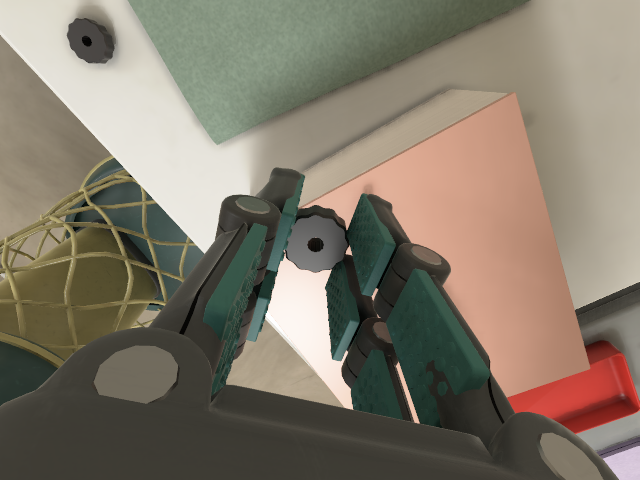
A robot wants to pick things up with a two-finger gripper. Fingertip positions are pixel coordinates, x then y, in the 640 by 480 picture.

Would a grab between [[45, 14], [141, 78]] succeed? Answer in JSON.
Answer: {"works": true}

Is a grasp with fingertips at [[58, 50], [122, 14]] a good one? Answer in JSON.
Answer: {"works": true}

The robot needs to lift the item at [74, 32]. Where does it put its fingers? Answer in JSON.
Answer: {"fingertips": [[91, 2], [102, 80]]}

